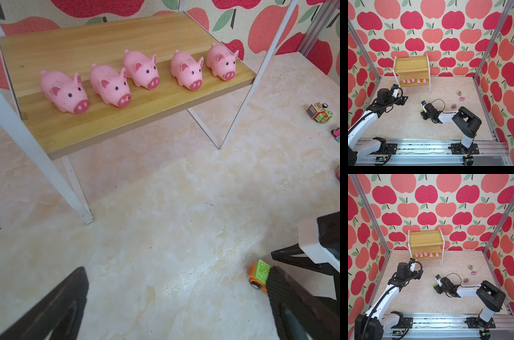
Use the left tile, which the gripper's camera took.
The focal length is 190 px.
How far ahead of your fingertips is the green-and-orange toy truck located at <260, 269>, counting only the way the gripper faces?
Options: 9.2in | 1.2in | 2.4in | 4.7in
4.7in

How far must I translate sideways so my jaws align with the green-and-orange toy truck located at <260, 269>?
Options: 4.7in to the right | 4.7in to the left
4.7in to the right

